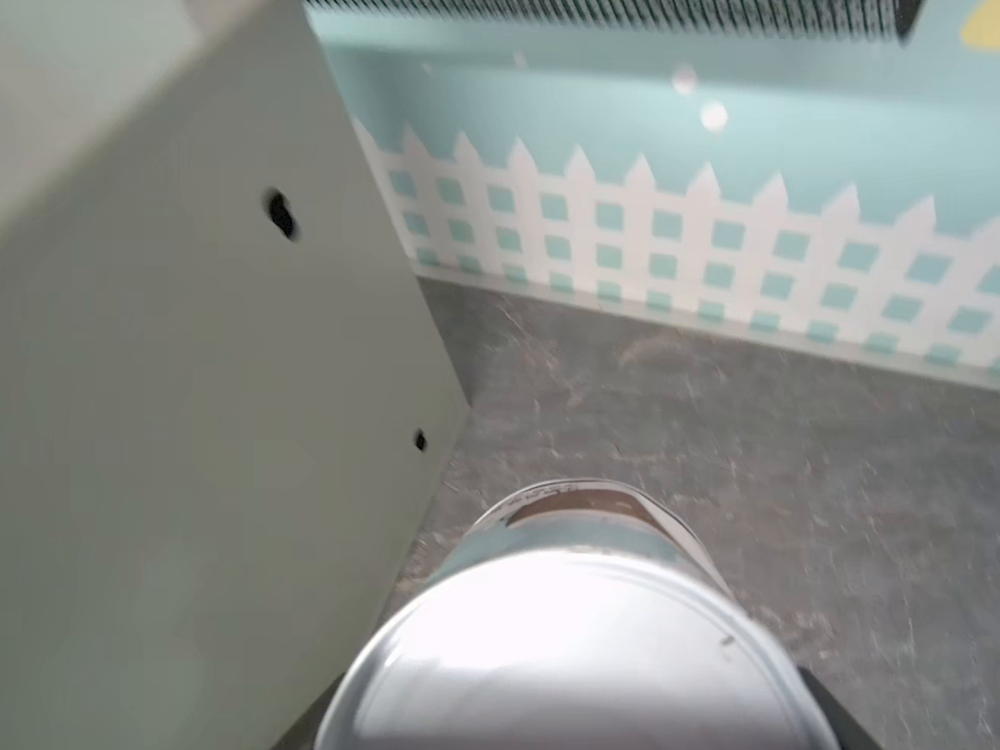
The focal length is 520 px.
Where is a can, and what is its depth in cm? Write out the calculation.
Position in the image: (575, 732)
Opposite edges: (338, 687), (803, 687)
Apparent span = 803 - 338 = 465 px
True span ≈ 6.4 cm
Depth = focal length · true span / apparent span = 520 · 6.4 / 465 = 7.2 cm
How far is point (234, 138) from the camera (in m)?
0.22
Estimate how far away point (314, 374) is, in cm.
29.9
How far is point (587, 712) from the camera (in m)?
0.07
